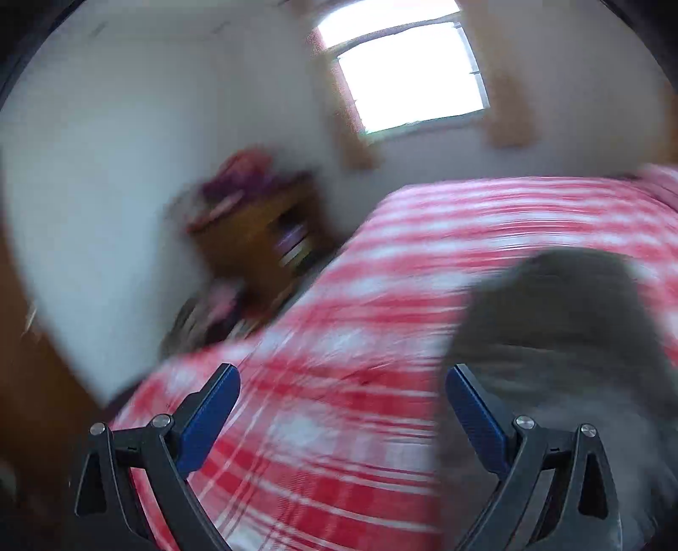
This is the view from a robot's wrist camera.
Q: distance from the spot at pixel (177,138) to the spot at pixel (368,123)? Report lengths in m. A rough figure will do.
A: 1.54 meters.
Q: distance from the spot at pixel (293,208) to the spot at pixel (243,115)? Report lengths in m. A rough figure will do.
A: 1.22 meters.
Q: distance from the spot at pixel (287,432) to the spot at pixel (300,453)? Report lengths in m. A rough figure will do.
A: 0.04 meters.
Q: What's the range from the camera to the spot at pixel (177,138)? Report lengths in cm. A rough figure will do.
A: 148 centimeters.
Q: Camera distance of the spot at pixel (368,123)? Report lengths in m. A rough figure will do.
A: 1.83 meters.
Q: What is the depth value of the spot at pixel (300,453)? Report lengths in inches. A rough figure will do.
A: 11 inches.
